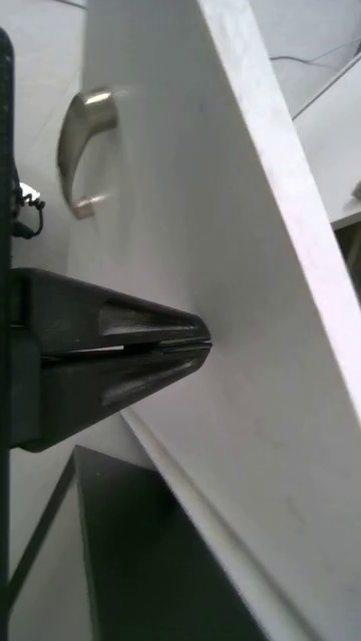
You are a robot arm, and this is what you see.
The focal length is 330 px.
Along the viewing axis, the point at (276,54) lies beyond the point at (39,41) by 250 mm.
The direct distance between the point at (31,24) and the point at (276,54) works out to 809 mm.
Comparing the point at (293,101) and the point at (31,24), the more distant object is the point at (293,101).
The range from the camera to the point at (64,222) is 887 mm.
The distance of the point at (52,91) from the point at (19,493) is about 1065 mm.
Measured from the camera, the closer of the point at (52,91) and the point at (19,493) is the point at (19,493).
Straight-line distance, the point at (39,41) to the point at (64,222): 526 mm.
